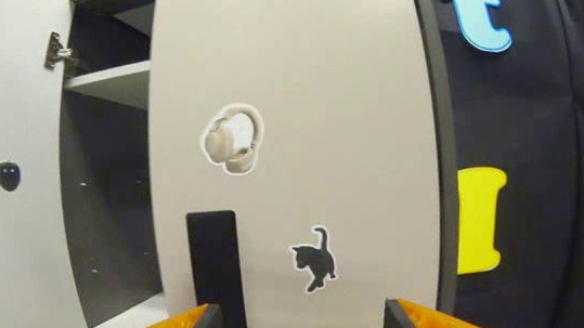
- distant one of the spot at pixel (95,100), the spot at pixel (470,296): the spot at pixel (470,296)
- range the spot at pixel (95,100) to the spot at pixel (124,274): 35.3cm
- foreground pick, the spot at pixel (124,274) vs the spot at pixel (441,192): the spot at pixel (441,192)
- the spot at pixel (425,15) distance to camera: 32.6cm
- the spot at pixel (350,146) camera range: 29.8cm
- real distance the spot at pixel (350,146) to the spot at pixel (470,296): 81.8cm
